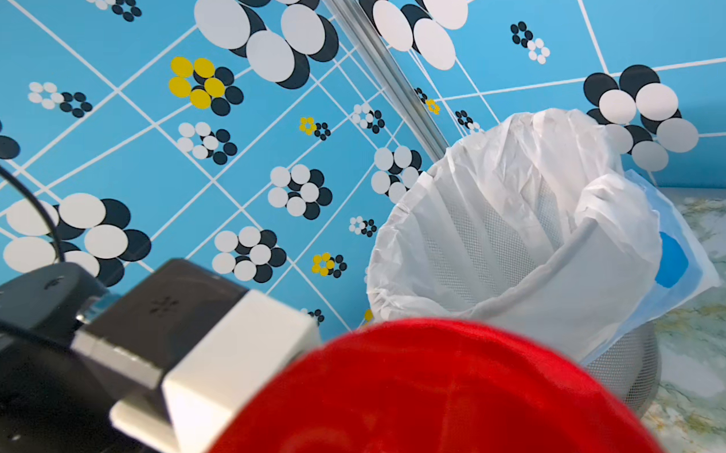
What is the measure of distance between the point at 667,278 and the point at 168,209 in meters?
0.69

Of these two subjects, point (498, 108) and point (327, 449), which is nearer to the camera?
point (327, 449)

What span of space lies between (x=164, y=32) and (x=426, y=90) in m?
0.43

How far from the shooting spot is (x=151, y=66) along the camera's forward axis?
67.0cm

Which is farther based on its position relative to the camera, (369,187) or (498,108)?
(369,187)

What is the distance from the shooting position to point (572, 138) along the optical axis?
1.035 ft

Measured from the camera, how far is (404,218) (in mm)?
413

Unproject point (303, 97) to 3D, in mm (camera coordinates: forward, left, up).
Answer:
(761, 98, 219)

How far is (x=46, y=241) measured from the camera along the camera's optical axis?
0.65 m

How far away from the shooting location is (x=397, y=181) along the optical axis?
0.86 meters

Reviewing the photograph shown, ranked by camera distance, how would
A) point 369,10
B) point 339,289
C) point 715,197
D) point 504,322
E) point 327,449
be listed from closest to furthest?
1. point 327,449
2. point 504,322
3. point 715,197
4. point 369,10
5. point 339,289

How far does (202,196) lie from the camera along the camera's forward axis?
28.15 inches

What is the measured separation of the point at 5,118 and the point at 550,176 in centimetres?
68.1

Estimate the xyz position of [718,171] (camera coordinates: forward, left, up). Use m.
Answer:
(0.446, -0.496, 0.075)

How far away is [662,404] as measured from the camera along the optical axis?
0.33 meters

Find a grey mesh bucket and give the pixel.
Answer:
(509, 245)

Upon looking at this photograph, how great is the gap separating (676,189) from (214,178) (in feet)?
2.42

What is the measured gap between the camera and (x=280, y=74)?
0.74 m
